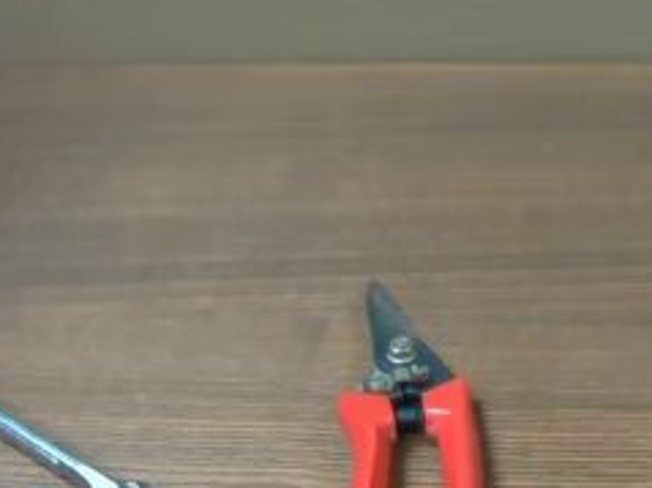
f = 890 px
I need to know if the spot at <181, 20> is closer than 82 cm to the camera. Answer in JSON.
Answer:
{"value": true}
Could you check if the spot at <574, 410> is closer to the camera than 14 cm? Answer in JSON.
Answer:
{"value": false}
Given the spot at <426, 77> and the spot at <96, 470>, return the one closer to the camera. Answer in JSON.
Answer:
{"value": "spot at <96, 470>"}
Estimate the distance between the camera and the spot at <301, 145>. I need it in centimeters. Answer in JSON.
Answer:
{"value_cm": 54.0}
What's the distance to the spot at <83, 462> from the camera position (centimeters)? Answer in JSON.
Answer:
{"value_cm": 34.5}
